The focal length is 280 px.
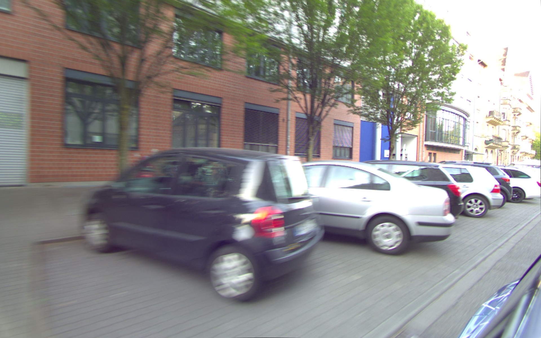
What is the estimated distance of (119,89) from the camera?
22.7ft

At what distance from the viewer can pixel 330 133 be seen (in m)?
18.3

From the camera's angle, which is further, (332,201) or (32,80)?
(32,80)

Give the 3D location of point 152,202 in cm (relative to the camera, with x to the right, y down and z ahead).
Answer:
(-140, 43, 344)

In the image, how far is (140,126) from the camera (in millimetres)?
10762

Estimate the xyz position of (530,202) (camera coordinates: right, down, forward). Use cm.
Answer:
(1059, 142, 1122)

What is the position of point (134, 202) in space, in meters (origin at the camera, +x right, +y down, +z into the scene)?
(-1.74, 0.46, 3.69)

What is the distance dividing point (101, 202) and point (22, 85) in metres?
7.58

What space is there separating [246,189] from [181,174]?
0.96 metres

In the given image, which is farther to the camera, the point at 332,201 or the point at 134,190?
the point at 332,201

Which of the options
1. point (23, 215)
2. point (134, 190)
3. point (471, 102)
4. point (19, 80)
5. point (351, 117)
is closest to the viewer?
point (134, 190)

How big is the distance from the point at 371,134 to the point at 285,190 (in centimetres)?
2192

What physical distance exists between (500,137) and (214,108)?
47.5 m

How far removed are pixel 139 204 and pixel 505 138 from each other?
63.4m

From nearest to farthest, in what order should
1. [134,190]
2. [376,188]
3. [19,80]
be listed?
[134,190], [376,188], [19,80]

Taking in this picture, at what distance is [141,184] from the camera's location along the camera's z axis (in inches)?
154

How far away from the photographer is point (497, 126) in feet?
149

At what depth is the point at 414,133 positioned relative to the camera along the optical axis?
2688cm

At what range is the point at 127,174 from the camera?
12.8ft

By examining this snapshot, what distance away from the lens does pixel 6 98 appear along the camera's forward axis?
27.7 ft

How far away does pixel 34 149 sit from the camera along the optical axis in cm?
877

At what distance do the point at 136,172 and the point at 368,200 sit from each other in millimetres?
3611

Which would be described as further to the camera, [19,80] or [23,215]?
[19,80]
